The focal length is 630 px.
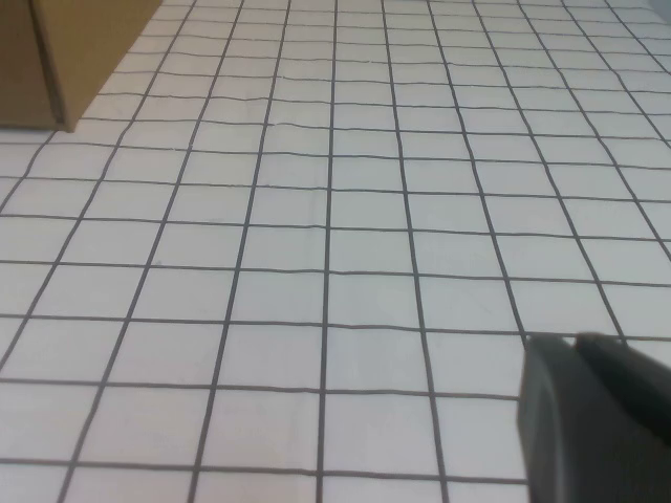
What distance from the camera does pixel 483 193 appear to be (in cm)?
37.7

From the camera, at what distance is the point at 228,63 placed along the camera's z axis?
1.673 ft

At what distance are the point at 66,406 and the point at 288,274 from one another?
0.117 metres

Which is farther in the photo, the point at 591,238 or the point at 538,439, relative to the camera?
the point at 591,238

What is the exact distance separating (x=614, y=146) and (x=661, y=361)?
0.190m

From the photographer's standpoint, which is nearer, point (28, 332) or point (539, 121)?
point (28, 332)

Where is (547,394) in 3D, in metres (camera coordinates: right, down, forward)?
(0.035, 0.022, 0.101)

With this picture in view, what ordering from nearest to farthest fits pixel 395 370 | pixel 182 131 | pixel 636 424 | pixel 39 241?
pixel 636 424 → pixel 395 370 → pixel 39 241 → pixel 182 131

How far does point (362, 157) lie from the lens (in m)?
0.405

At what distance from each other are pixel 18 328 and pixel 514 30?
0.487m

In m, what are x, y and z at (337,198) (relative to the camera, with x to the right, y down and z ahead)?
(0.006, -0.035, 0.369)

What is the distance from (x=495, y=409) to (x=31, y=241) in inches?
9.59

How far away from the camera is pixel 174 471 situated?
23.2cm

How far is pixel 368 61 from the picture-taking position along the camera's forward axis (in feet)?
1.710

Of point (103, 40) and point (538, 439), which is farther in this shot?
point (103, 40)

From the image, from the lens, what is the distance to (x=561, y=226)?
35.3cm

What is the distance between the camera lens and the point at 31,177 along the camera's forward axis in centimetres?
37.8

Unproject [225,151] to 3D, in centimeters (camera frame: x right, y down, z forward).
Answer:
(-6.5, -6.9, 40.6)

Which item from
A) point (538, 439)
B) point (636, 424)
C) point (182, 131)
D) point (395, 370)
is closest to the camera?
point (636, 424)

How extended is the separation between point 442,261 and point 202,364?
0.134 meters

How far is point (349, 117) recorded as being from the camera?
446 mm

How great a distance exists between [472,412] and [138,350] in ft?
0.470

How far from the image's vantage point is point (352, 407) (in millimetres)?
256
